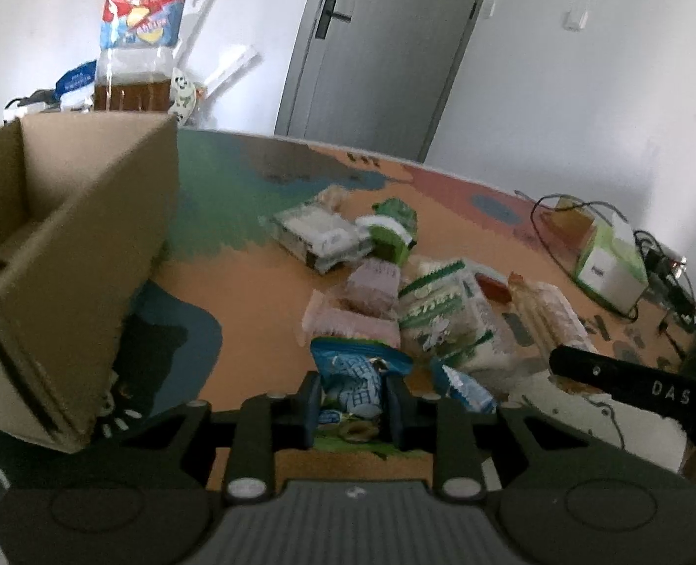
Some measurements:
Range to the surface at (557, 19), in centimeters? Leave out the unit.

96.1

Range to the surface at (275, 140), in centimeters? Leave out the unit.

51.7

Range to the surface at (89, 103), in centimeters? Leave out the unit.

121.6

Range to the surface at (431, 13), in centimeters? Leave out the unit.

147.9

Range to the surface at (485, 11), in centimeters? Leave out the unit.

141.4

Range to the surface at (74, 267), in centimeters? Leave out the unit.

10.6

